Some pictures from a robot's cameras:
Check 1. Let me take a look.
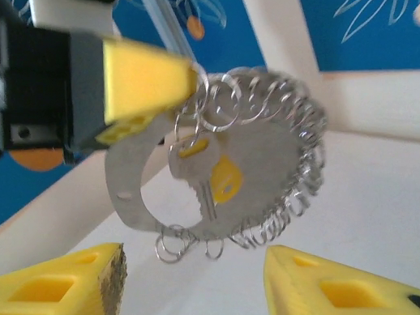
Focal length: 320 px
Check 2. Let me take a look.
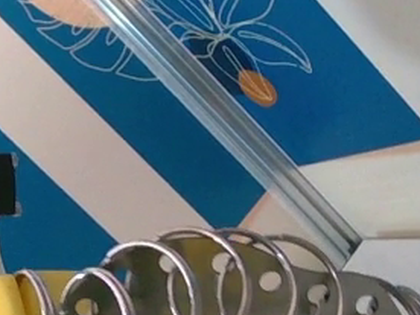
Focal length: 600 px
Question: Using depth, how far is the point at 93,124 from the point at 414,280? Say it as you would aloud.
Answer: Seventeen inches.

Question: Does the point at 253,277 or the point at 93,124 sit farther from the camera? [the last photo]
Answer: The point at 93,124.

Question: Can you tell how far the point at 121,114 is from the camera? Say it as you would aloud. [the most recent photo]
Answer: Thirty-two inches.

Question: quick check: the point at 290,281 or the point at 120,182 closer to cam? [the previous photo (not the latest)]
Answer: The point at 290,281.

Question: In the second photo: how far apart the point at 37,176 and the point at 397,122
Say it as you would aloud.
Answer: Seventeen inches.

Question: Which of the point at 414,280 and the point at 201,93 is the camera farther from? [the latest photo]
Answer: The point at 201,93.

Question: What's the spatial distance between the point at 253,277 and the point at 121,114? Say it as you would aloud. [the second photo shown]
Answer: Twenty-eight inches.

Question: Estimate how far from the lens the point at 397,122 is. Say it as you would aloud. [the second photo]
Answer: Twenty-six inches.

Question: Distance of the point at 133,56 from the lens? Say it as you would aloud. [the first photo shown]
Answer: Five inches.

